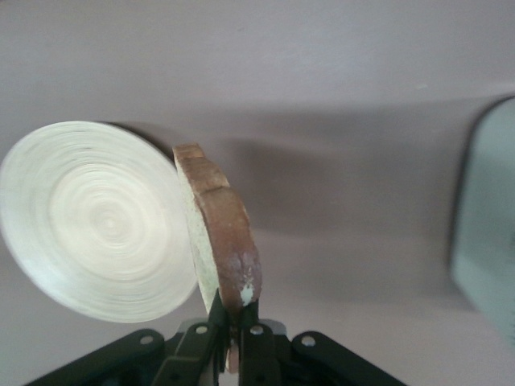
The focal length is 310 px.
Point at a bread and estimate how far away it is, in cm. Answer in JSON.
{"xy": [226, 257], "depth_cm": 13.3}
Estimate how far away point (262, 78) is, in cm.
36.7
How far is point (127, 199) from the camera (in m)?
0.435
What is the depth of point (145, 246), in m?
0.456
